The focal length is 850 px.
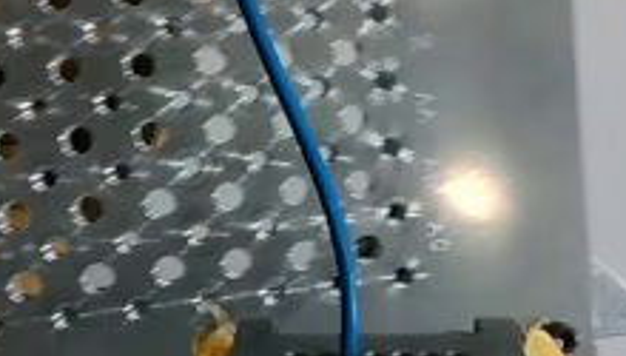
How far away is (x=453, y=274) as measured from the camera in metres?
0.26

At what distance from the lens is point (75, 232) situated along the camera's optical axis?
0.25 m

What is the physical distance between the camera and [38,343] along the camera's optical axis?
24.9cm

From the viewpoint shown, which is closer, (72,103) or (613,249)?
(72,103)

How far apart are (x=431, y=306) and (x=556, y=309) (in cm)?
4.1

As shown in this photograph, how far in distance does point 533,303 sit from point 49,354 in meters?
0.15

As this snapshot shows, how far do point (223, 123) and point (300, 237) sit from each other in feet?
0.13

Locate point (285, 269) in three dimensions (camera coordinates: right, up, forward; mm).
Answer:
(-8, -27, 257)

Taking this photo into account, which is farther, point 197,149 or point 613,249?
point 613,249

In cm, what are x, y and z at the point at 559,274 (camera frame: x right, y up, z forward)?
(7.8, -3.1, 26.7)

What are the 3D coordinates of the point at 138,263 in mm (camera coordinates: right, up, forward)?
(-51, -25, 252)

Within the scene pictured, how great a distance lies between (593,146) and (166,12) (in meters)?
0.14

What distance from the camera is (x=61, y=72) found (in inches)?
9.84

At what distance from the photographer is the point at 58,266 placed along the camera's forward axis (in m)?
0.25

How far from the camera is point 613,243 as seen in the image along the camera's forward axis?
284 mm

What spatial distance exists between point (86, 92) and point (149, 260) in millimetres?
51

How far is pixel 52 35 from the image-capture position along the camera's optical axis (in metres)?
0.25

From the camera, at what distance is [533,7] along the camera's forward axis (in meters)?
0.27

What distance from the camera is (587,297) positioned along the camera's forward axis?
0.880 ft

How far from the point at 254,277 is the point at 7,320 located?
71 millimetres
